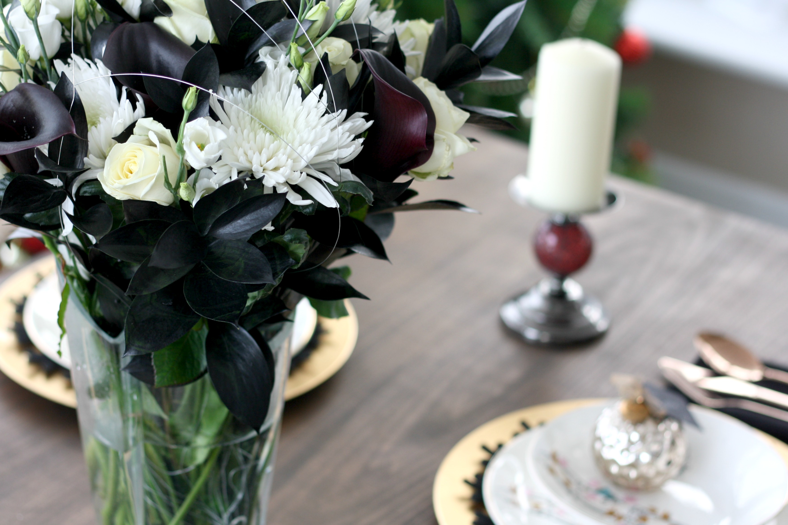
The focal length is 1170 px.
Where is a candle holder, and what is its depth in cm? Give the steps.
Location: (558, 290)
Opposite edges: (555, 344), (561, 213)
Size in the image = √((561 - 555)² + (344 - 213)²) = 131 px
Actual size ≈ 11.6 cm
Distance = focal length · actual size / size in the image = 1170 · 11.6 / 131 = 103.6 cm
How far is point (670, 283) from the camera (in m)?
1.11
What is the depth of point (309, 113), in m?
0.59
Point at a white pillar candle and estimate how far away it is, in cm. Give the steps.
Location: (572, 125)
Opposite edges: (563, 212), (581, 38)
Size in the image = √((581 - 563)² + (212 - 38)²) = 175 px
Actual size ≈ 15.0 cm
Distance = focal length · actual size / size in the image = 1170 · 15.0 / 175 = 100.3 cm
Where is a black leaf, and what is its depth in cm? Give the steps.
Location: (239, 373)
Opposite edges: (219, 323), (259, 430)
Size in the image = √((259 - 219)² + (430 - 323)²) = 114 px
Actual size ≈ 6.4 cm
Distance = focal length · actual size / size in the image = 1170 · 6.4 / 114 = 65.7 cm
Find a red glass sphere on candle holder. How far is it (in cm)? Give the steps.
Location: (563, 246)
Opposite edges: (535, 236), (589, 256)
Size in the image = √((589 - 535)² + (256 - 236)²) = 58 px
Actual size ≈ 5.1 cm
Distance = focal length · actual size / size in the image = 1170 · 5.1 / 58 = 102.9 cm
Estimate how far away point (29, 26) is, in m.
0.62
